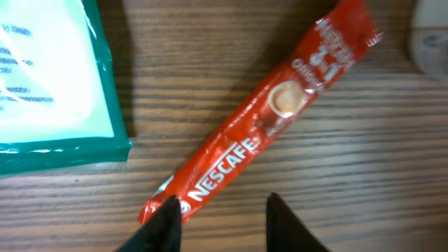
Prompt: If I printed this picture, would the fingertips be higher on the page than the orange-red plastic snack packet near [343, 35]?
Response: no

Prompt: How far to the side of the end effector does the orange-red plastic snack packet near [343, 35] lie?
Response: right 50 millimeters

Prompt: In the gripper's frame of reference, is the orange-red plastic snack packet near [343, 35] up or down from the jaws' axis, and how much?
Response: up 65 millimeters

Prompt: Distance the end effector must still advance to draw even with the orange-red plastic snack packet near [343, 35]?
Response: 29 millimeters

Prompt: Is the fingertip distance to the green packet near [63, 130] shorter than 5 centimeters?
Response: no

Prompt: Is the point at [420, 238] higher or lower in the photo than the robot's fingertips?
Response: lower

